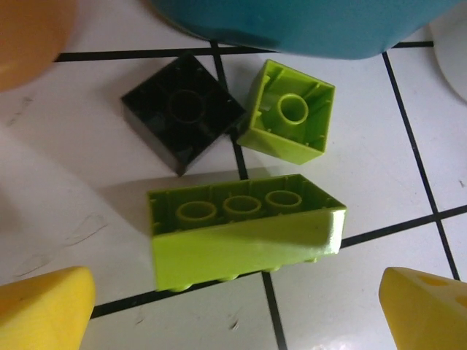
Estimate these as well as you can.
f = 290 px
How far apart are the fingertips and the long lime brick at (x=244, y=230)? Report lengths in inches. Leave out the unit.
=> 0.8
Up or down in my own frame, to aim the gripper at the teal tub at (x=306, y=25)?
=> up
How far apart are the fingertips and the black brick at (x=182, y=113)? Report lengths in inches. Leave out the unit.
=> 2.4
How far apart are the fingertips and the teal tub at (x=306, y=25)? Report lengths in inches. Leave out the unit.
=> 4.0
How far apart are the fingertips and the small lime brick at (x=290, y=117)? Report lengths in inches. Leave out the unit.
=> 2.8
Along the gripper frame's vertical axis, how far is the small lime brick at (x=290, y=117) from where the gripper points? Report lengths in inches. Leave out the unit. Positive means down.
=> -1.6
